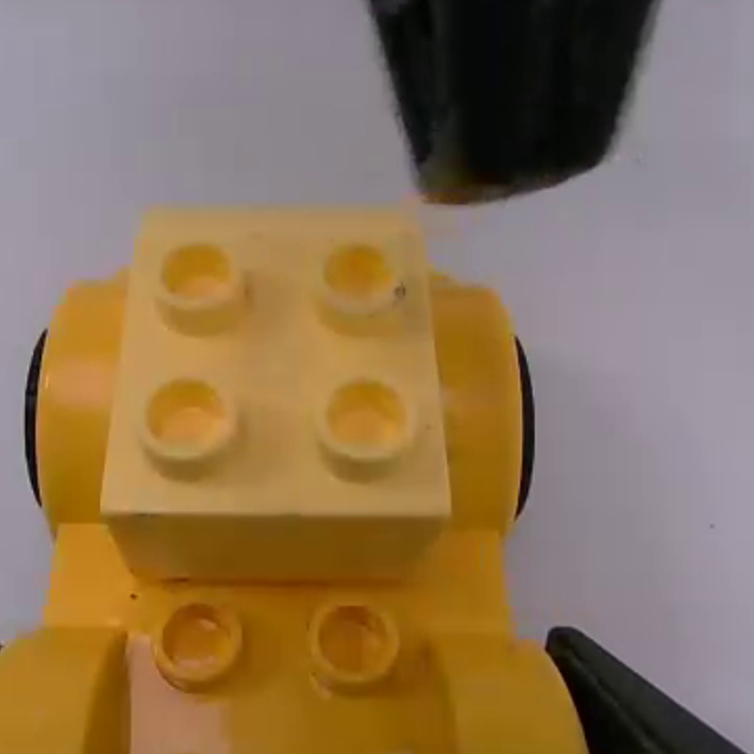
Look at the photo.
how far away is the yellow curved block located at column 274, row 675 from the camera in this shot
I need it in mm. Don't use digits. -> eighty-six millimetres
I'd like to know the width of the small yellow block located at column 274, row 454. I need it in mm. Don't use digits. -> thirty-three millimetres
Say the depth of the small yellow block located at column 274, row 454. I need it in mm. Don't use digits. -> eighty-one millimetres
